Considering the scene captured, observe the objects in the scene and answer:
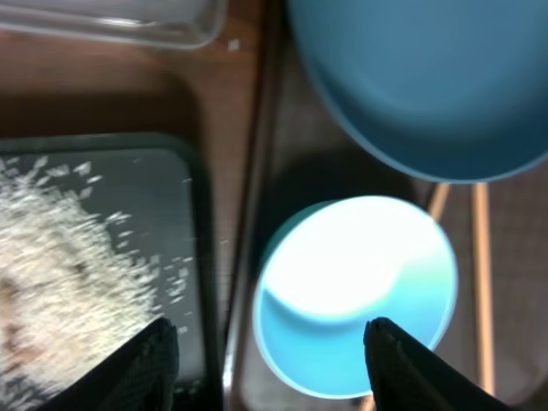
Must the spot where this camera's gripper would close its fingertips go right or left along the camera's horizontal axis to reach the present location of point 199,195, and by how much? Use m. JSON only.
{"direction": "left", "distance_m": 0.042}

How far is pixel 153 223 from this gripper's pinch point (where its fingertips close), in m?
0.138

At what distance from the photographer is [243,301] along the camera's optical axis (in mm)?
236

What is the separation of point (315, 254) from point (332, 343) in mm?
61

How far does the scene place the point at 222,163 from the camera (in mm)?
218

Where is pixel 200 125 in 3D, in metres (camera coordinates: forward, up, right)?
(0.211, 0.046, -0.042)

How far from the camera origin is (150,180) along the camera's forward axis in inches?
8.18

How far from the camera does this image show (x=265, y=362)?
9.86 inches

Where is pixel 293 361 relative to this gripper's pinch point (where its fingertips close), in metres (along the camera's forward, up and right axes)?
(0.127, -0.059, 0.014)

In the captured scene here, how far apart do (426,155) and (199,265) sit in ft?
0.486

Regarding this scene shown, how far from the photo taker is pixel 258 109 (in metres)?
0.217

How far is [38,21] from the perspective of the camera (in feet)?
0.588

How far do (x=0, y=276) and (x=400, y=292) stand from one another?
0.773 ft

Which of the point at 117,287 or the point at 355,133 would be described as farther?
the point at 117,287

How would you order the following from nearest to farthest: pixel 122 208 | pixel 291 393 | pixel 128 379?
pixel 128 379
pixel 122 208
pixel 291 393

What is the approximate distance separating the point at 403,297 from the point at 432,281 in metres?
0.024

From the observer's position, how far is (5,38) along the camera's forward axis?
0.585 ft

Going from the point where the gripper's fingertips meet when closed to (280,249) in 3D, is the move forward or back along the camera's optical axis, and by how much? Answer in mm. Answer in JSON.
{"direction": "forward", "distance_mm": 113}

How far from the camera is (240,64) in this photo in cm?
21.0

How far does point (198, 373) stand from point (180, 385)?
13 mm

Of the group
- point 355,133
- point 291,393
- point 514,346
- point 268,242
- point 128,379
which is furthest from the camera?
point 514,346

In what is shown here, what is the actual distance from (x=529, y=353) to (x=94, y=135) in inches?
14.56

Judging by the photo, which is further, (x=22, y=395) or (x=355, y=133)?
(x=22, y=395)

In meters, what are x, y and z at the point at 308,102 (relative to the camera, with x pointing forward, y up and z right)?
(0.222, 0.062, 0.021)

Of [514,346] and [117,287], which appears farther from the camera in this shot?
[514,346]

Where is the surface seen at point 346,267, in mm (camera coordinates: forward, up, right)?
(246, -41, 48)

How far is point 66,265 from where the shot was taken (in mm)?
201
